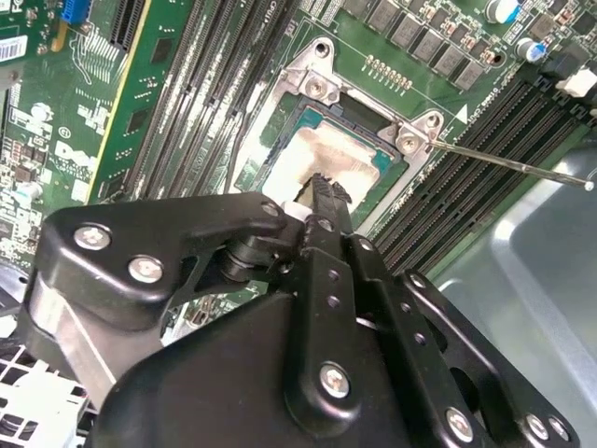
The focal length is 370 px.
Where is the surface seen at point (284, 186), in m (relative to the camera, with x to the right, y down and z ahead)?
(-0.005, -0.017, 0.170)

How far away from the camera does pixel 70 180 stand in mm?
180

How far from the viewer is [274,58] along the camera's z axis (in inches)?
5.72

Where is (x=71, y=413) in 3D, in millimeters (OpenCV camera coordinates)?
(-142, 120, 230)

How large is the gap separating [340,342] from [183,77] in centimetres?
12.5

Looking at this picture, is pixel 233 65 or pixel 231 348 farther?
pixel 233 65

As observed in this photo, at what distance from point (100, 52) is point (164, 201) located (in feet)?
0.314

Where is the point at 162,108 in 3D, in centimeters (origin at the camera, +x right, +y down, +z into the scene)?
(-5.6, -4.8, 15.5)

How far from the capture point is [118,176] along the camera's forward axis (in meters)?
0.161

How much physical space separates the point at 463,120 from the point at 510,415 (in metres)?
0.117

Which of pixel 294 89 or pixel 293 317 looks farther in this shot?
pixel 294 89

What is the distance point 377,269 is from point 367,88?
7.9cm

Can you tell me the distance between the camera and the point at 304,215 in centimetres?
13.8

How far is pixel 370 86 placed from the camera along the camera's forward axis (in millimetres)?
151

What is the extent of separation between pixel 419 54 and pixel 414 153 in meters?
0.040

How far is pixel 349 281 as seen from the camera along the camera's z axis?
94mm

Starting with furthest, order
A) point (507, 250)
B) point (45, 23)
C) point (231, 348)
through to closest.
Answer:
point (507, 250) > point (45, 23) > point (231, 348)

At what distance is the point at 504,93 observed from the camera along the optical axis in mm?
151

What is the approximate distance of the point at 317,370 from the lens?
62mm

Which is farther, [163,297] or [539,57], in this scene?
[539,57]

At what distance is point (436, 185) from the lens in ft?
0.564

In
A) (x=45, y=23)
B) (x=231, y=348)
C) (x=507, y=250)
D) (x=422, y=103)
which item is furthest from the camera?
(x=507, y=250)

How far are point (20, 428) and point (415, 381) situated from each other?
0.814 ft
